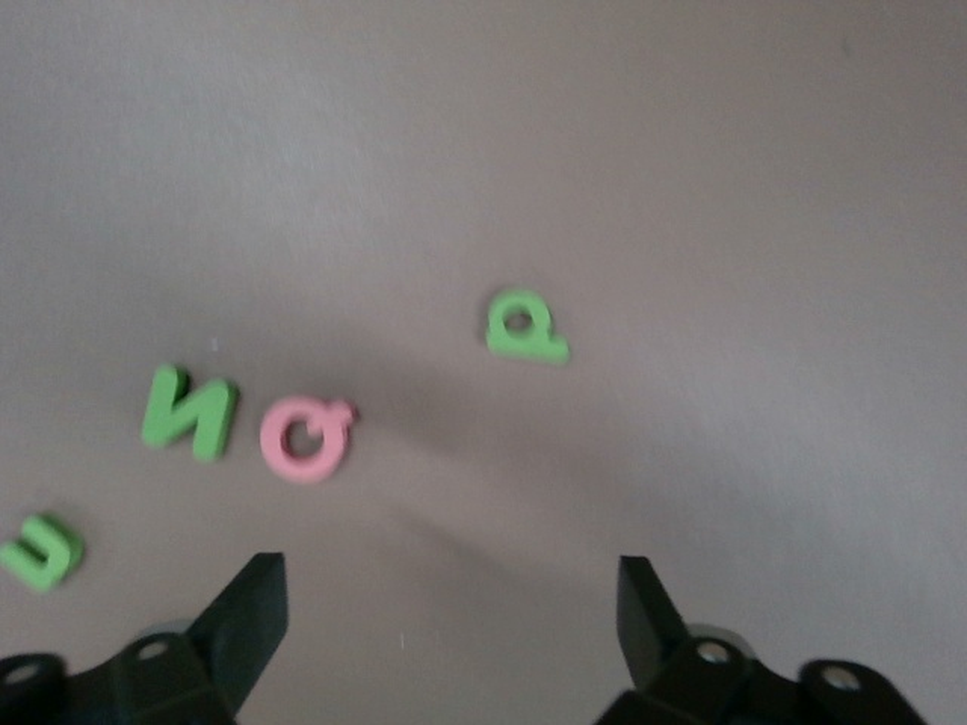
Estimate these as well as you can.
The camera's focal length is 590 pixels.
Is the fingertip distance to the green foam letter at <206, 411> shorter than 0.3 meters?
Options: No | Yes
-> Yes
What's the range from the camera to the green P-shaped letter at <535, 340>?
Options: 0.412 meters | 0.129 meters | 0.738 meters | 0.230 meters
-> 0.230 meters
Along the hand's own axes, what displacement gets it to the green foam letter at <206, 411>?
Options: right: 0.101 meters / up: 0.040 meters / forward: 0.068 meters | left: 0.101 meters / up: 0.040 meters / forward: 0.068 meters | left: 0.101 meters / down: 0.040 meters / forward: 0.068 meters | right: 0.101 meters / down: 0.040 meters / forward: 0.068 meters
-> left: 0.101 meters / up: 0.040 meters / forward: 0.068 meters
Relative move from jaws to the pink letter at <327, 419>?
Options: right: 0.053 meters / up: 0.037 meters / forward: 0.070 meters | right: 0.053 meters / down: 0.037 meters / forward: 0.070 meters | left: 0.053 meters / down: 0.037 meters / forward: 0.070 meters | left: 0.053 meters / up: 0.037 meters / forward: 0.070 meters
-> left: 0.053 meters / up: 0.037 meters / forward: 0.070 meters
